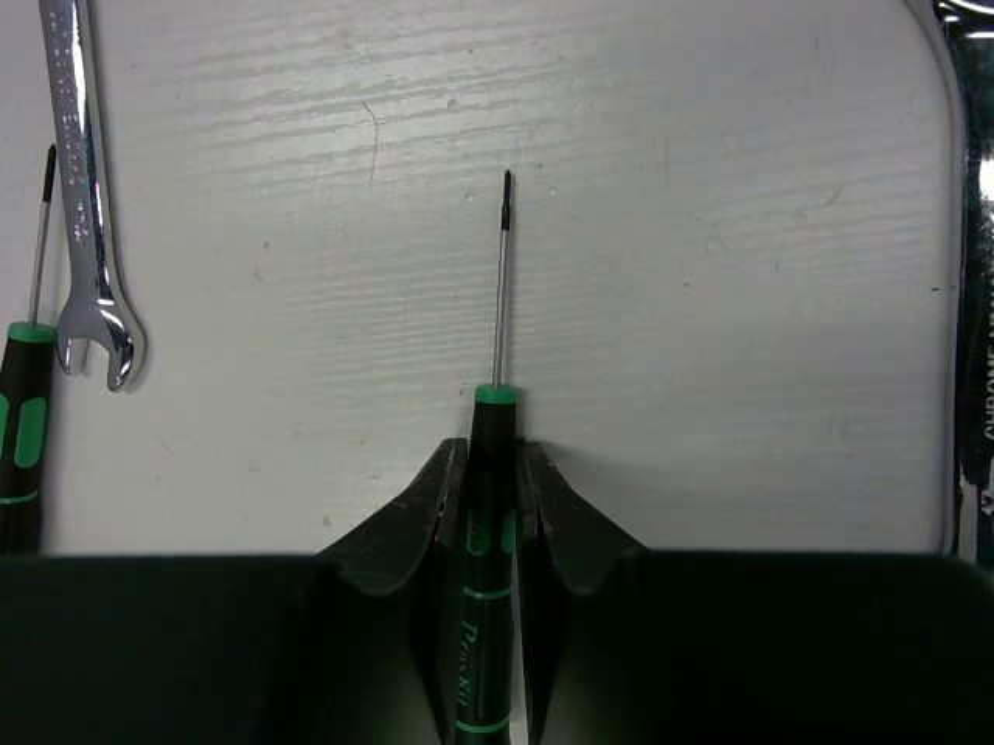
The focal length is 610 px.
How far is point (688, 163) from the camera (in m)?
0.132
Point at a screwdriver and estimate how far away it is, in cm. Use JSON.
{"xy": [488, 500], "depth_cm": 14.8}
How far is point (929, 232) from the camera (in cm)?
12.6
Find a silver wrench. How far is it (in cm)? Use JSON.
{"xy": [98, 317], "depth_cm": 16.4}
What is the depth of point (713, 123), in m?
0.130
